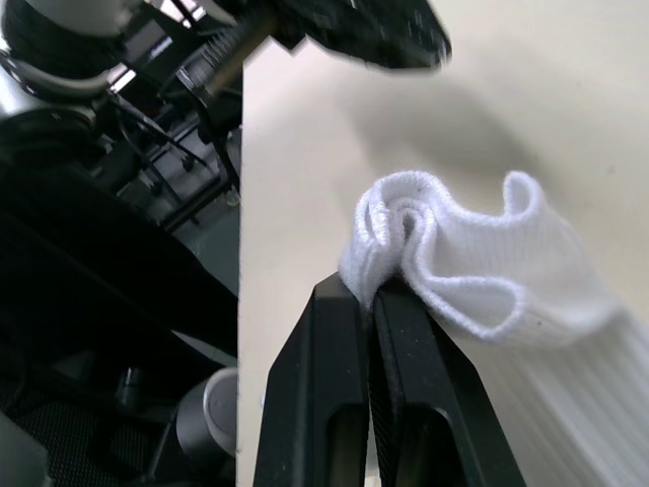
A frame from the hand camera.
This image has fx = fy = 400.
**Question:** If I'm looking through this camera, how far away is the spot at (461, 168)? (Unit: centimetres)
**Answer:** 19.3

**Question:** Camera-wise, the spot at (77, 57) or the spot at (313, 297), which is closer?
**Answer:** spot at (313, 297)

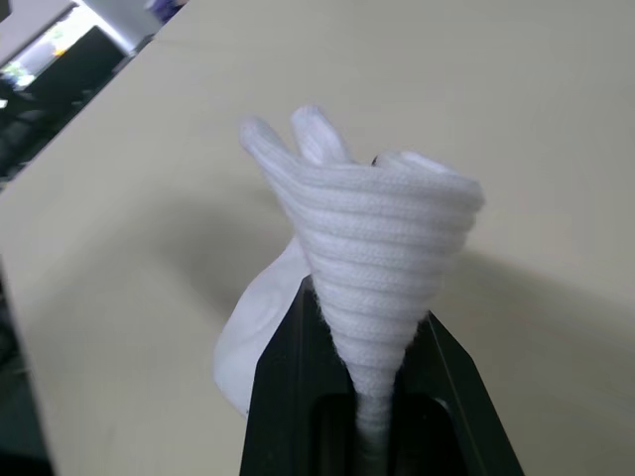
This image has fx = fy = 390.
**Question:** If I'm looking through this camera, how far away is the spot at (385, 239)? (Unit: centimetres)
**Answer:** 5.6

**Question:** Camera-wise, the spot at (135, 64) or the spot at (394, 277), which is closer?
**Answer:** spot at (394, 277)

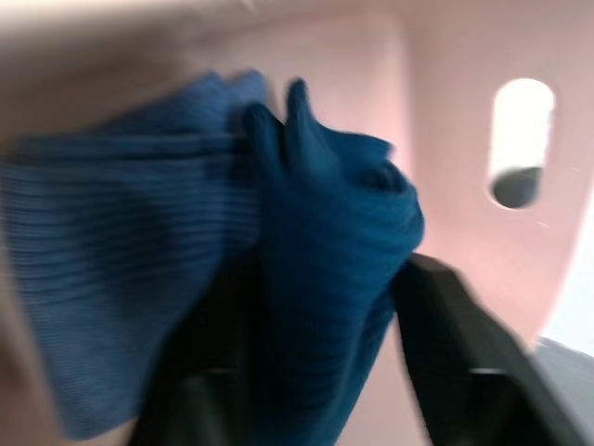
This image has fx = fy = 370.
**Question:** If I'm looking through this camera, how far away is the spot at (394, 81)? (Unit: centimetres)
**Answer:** 19.0

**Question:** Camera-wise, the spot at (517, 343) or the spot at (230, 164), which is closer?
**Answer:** spot at (517, 343)

